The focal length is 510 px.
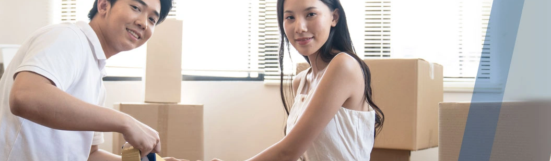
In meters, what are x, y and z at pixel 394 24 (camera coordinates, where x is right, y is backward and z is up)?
(0.68, -2.86, 0.32)

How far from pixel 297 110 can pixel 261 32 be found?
1700 mm

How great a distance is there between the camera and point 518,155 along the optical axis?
76 centimetres

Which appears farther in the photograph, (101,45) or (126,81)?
(126,81)

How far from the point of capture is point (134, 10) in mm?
1274

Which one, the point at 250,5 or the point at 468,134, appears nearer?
the point at 468,134

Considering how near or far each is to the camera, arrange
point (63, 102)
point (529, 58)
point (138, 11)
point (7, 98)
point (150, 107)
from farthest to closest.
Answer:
point (150, 107) → point (138, 11) → point (7, 98) → point (63, 102) → point (529, 58)

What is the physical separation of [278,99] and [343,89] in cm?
174

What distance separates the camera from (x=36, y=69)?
94cm

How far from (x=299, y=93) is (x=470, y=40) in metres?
1.69

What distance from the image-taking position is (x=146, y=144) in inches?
40.7

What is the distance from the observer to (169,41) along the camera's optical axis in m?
2.53

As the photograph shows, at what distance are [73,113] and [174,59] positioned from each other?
5.36 feet

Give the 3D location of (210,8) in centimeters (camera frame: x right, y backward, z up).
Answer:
(-39, -305, 43)

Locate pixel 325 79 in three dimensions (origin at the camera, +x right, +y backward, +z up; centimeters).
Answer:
(12, -118, 0)

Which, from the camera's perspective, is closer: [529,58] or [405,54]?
[529,58]

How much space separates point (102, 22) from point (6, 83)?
28cm

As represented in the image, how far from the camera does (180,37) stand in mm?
2551

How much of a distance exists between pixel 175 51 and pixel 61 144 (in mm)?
1424

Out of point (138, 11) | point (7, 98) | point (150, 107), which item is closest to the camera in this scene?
point (7, 98)

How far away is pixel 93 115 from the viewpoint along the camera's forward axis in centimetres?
94

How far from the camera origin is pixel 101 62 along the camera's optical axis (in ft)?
4.02

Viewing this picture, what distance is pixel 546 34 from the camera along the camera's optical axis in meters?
0.56
